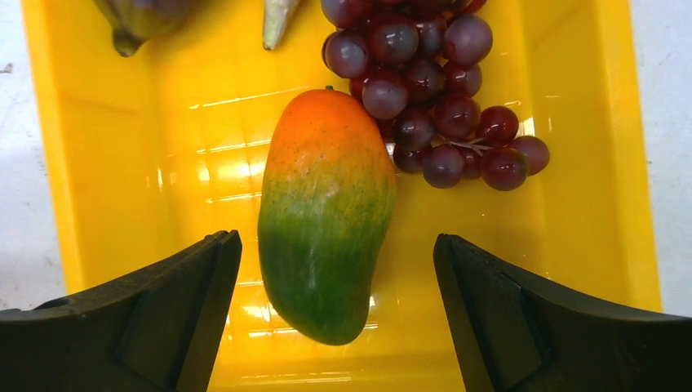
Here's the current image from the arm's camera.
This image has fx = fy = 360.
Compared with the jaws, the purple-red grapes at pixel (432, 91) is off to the right.
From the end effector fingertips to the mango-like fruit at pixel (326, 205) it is 1.5 centimeters.
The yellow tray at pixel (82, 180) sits 12.3 centimeters from the gripper's fingertips.
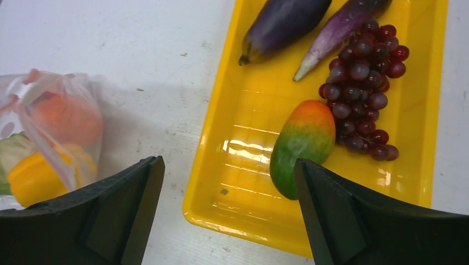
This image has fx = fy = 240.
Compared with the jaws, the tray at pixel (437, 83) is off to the right.
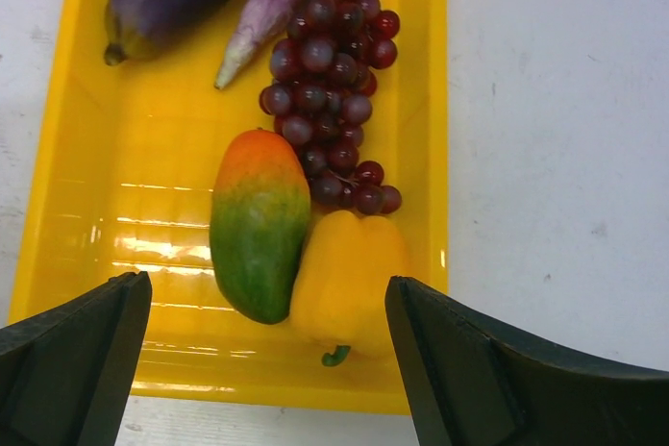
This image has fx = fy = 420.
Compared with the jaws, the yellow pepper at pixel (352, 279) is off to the right.
